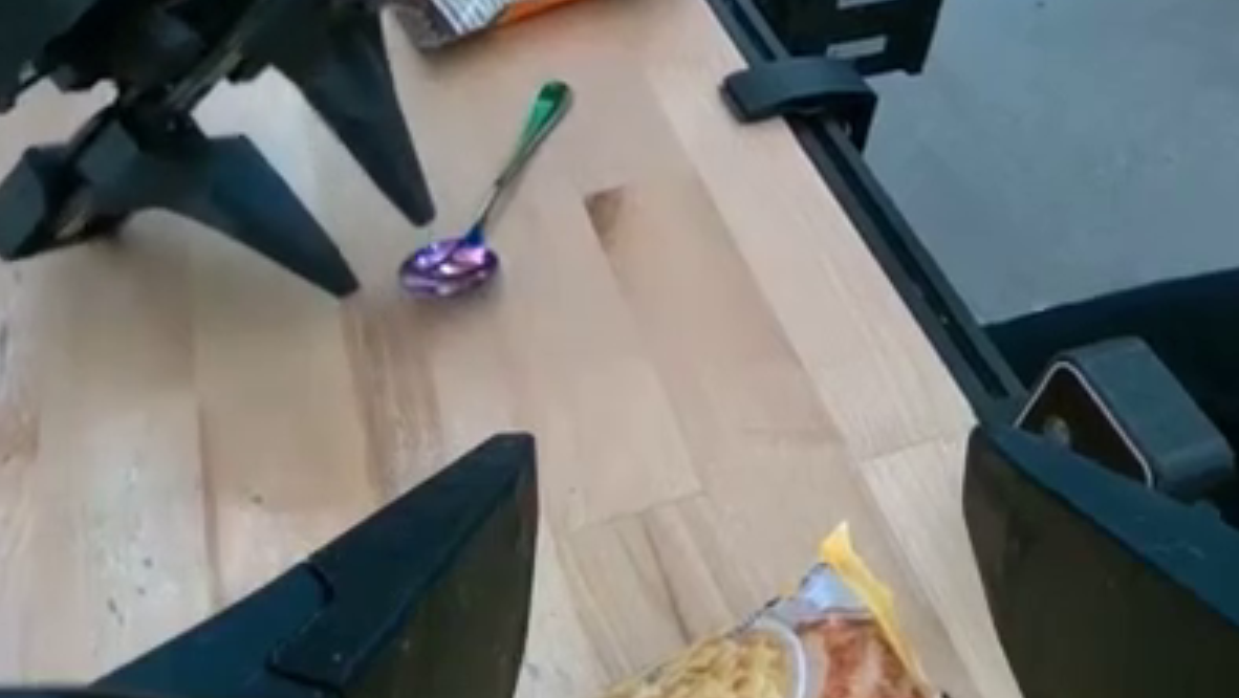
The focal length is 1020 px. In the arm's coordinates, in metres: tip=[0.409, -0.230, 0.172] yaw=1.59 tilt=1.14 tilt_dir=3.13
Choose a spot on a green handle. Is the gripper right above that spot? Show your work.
Green handle: pixel (539, 117)
Where the gripper would land: below the picture
Offset right in the picture ≈ -0.047 m
Offset up in the picture ≈ 0.273 m
Picture right, in the arm's axes = (cos(yaw), sin(yaw)) = (cos(1.59), sin(1.59)) = (-0.019, 1.000)
Picture up, in the arm's axes = (-sin(yaw), cos(yaw)) = (-1.000, -0.019)
Move = offset right × picture right + offset up × picture up = -0.047 × (-0.019, 1.000) + 0.273 × (-1.000, -0.019) = (-0.272, -0.052) m
New position = tip + move = (0.409, -0.230) + (-0.272, -0.052) = (0.137, -0.282) m
Length of the move = √((-0.272)² + (-0.052)²) = 0.277 m
Lined up (within 0.02 m)? 0.277 ≥ 0.02, so no
